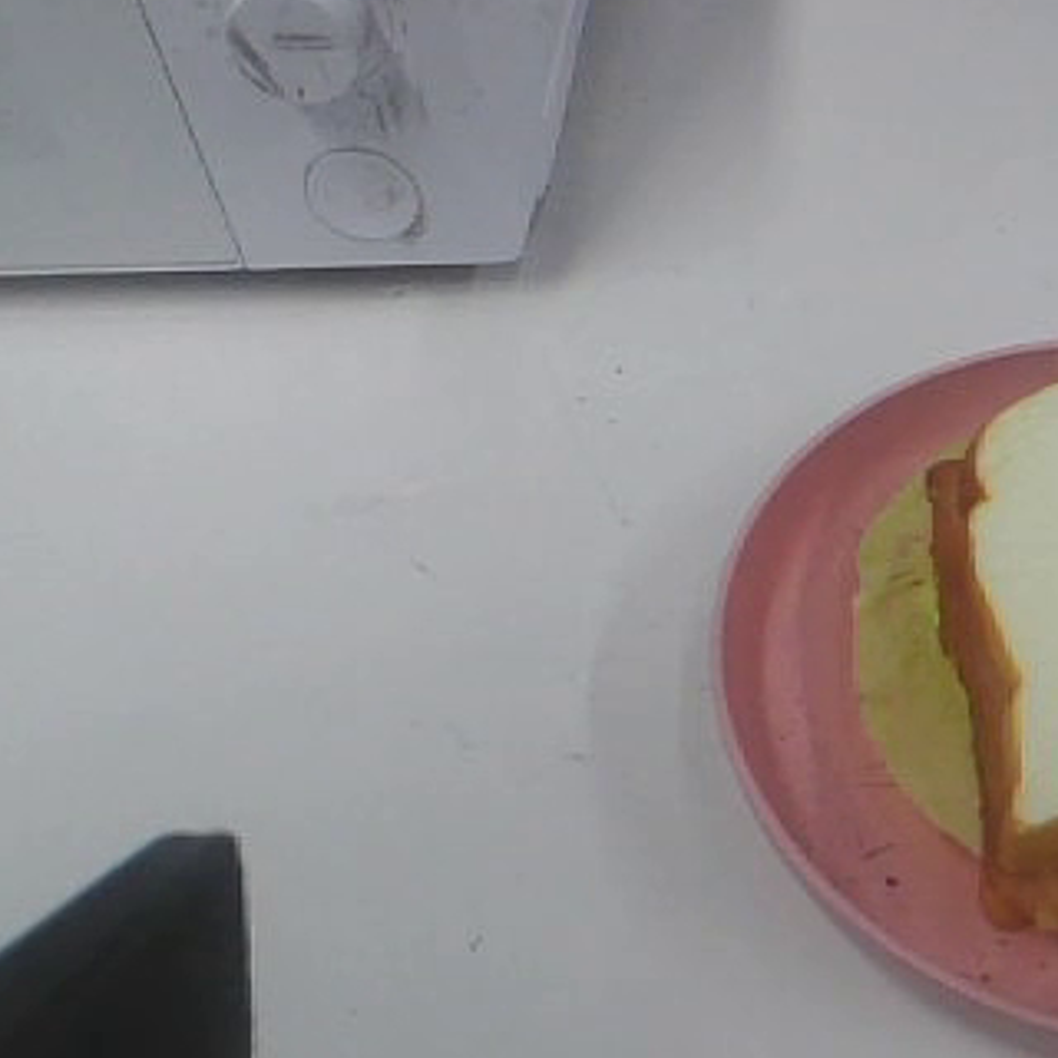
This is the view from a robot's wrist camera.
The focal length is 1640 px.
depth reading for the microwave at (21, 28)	47.4 cm.
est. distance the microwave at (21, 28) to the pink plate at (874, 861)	33.4 cm.
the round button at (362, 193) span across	3.5 cm.
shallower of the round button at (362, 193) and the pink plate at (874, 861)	The pink plate.
